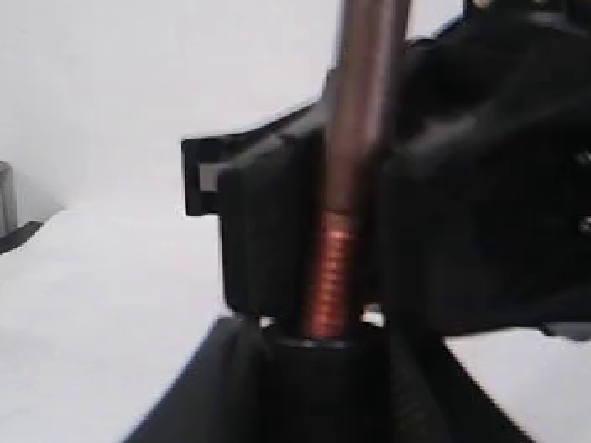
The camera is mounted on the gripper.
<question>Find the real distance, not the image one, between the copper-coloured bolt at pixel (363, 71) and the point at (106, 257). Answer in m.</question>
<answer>Approximately 0.743 m.</answer>
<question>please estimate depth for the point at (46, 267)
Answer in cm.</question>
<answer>It's 79.9 cm away.</answer>
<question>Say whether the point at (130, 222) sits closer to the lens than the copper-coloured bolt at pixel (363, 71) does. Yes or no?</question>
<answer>no</answer>
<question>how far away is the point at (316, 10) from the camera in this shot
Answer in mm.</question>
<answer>About 749 mm.</answer>
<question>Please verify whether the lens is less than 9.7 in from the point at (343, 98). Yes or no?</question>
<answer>yes</answer>
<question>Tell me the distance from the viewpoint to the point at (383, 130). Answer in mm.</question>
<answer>Depth: 107 mm.</answer>
